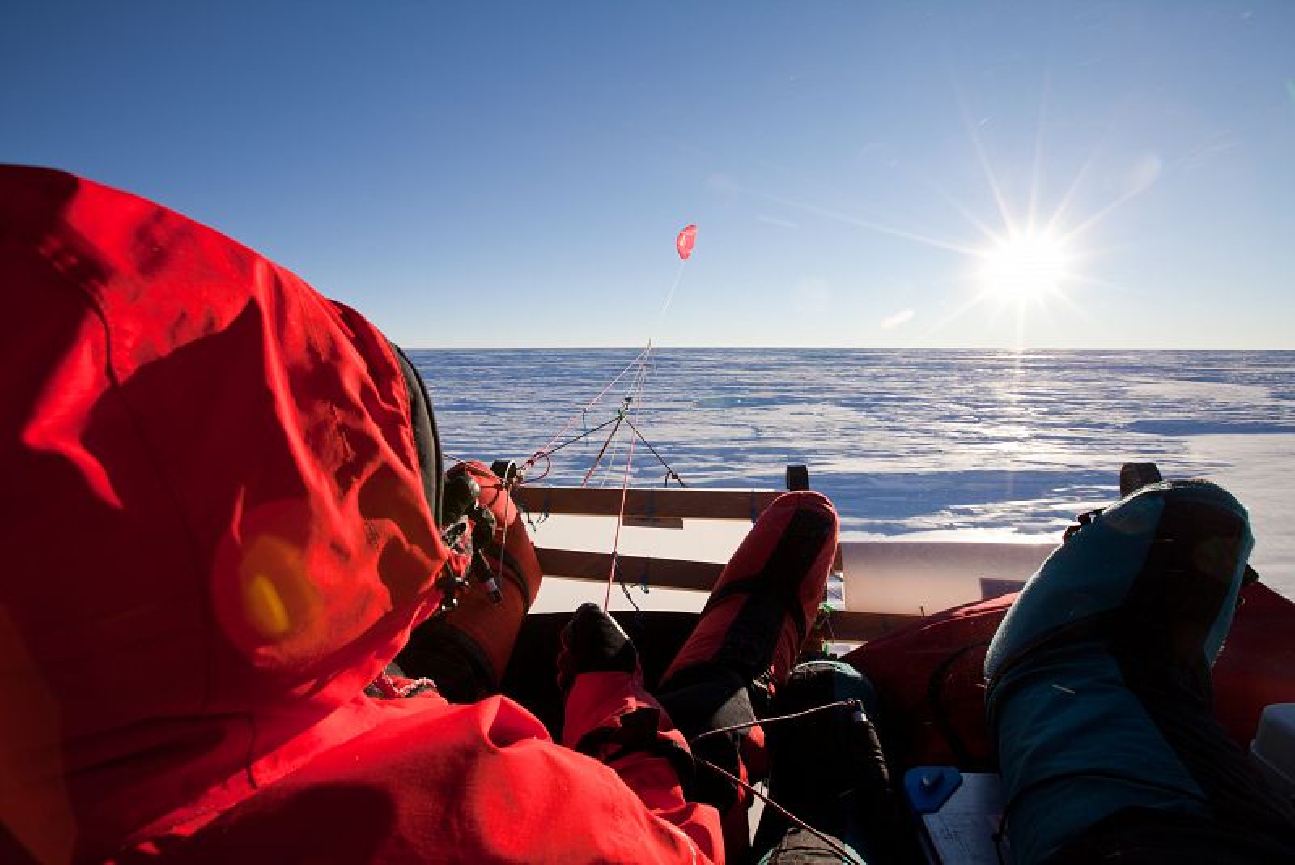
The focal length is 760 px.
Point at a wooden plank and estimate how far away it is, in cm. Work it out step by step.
Pixel: (646, 501)
Edges: (513, 498), (769, 504)
Apparent size = √((769 - 513)² + (504 - 498)²) = 256 px
Actual size ≈ 56.7 cm
Distance = focal length × actual size / apparent size = 760 × 56.7 / 256 = 168.3 cm
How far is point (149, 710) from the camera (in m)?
0.479
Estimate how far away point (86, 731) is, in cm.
46.8
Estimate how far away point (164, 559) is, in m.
0.471
